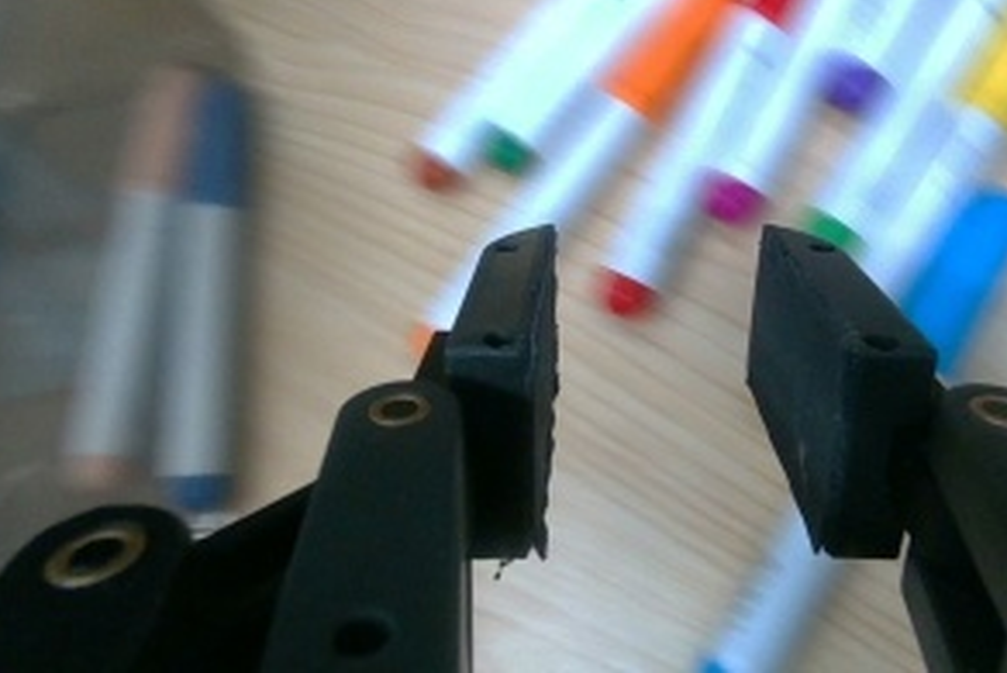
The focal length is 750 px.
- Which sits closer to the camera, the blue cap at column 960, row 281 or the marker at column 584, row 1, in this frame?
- The blue cap is the nearer one.
